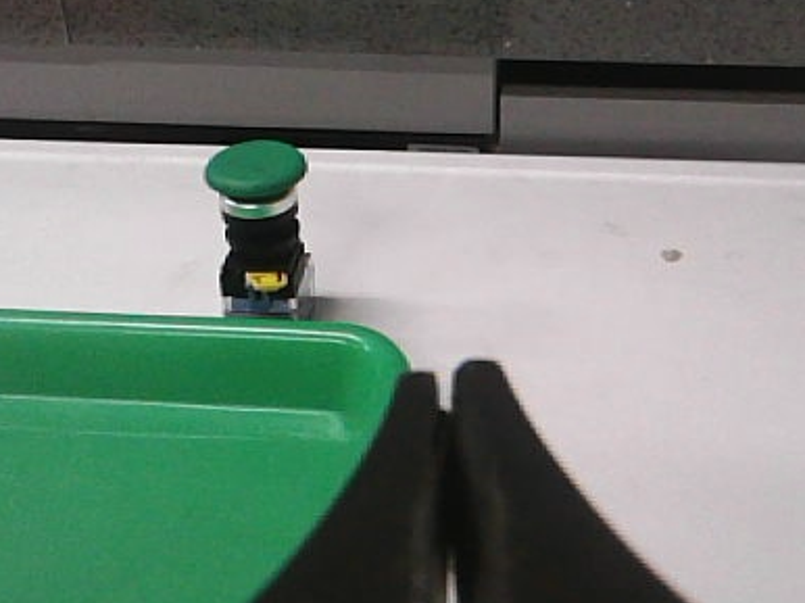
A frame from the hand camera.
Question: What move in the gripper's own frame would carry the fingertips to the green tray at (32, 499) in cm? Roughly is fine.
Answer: 14 cm to the left / 15 cm down / 18 cm forward

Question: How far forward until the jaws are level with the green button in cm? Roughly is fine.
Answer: 26 cm

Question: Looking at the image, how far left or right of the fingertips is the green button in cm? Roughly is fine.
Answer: 7 cm to the left

